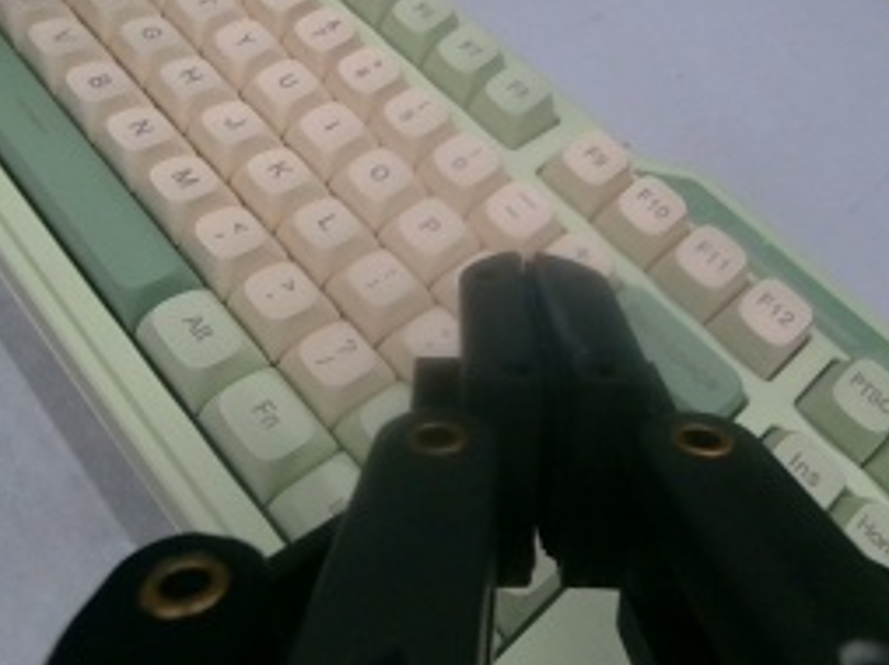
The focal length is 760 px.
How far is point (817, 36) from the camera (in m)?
0.32
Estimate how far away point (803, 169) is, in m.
0.27
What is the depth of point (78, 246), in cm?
16.2
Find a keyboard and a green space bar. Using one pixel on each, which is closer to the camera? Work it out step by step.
Keyboard: at (232, 134), depth ≈ 18.1 cm
Green space bar: at (138, 271), depth ≈ 15.7 cm
Compare the depths: 15.7 < 18.1
Closer to the camera: green space bar
